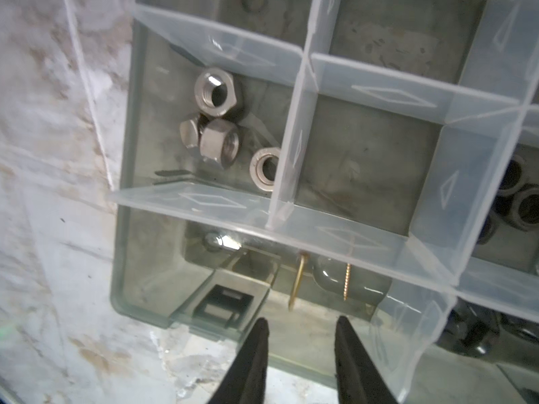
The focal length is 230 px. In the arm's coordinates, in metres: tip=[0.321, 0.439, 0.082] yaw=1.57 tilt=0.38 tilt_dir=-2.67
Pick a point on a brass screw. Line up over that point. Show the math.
Brass screw: at (296, 282)
Where the gripper would land: (315, 269)
Error right in the picture ~ -0.013 m
Error up in the picture ~ -0.010 m
Picture right, in the arm's axes = (cos(yaw), sin(yaw)) = (cos(1.57), sin(1.57)) = (0.001, 1.000)
Picture up, in the arm's axes = (-sin(yaw), cos(yaw)) = (-1.000, 0.001)
Move = error right * picture right + error up * picture up = -0.013 * (0.001, 1.000) + (-0.010) * (-1.000, 0.001) = (0.010, -0.013) m
Target = tip + move = (0.321, 0.439) + (0.010, -0.013) = (0.331, 0.426) m
Distance to move = sqrt(0.010**2 + (-0.013)**2) = 0.016 m
Lined up to begin with (within 0.02 m)? 0.016 < 0.02, so yes
